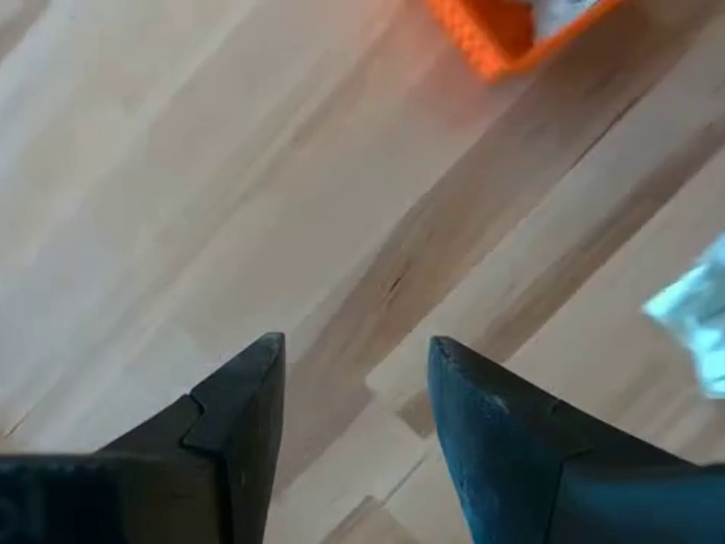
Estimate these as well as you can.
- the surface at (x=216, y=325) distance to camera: 25.4 cm
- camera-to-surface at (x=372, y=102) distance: 25.4 cm
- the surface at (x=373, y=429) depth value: 25.3 cm
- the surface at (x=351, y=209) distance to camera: 25.4 cm
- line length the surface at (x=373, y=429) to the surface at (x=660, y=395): 14.2 cm
